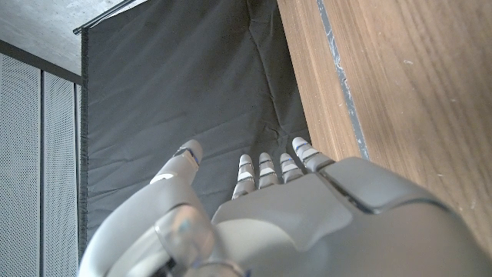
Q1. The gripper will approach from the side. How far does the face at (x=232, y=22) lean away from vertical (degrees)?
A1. 3

